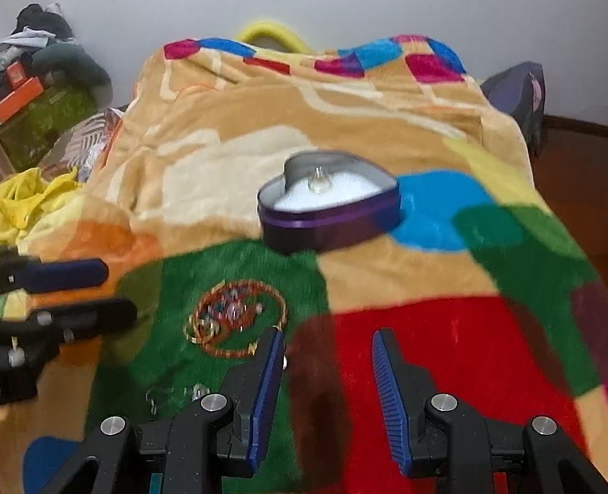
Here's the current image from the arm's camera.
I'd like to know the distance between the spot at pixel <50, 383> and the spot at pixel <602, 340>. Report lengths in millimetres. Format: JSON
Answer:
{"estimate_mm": 363}
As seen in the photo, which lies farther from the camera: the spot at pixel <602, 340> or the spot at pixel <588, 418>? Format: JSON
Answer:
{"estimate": "spot at pixel <602, 340>"}
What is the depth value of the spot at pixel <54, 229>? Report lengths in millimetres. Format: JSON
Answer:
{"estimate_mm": 258}
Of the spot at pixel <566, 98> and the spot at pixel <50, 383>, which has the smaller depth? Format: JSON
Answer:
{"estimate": "spot at pixel <50, 383>"}
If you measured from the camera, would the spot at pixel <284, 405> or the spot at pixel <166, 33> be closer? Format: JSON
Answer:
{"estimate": "spot at pixel <284, 405>"}
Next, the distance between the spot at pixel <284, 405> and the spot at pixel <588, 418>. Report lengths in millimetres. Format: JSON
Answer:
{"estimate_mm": 173}
